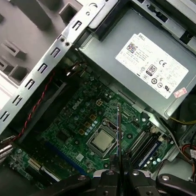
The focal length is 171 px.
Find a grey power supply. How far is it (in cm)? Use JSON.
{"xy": [152, 71], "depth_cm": 19.9}
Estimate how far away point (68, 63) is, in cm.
23.4
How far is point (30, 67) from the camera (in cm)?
34.7
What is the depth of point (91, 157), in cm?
33.9
